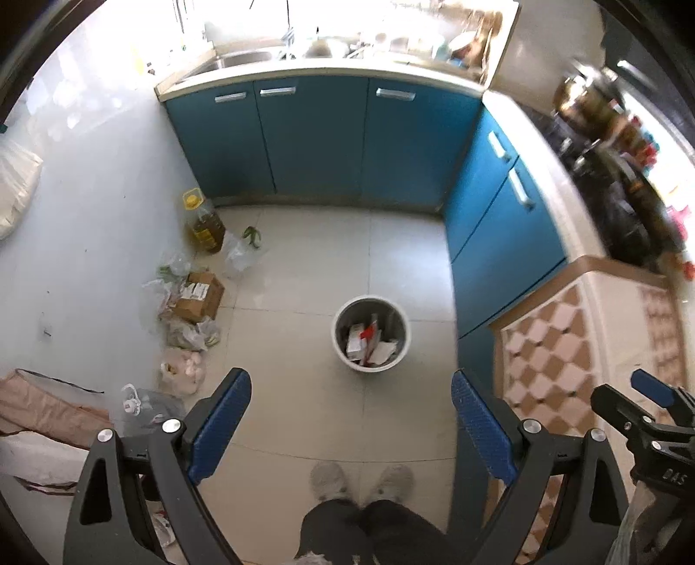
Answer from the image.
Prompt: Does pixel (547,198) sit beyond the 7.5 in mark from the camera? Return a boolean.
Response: True

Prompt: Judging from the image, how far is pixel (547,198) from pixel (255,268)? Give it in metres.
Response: 1.059 m.

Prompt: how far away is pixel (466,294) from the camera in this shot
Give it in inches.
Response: 33.0 in.

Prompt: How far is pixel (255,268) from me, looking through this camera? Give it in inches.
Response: 42.5 in.

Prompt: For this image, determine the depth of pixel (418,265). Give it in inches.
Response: 42.8 in.

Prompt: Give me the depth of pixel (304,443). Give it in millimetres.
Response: 793 mm.

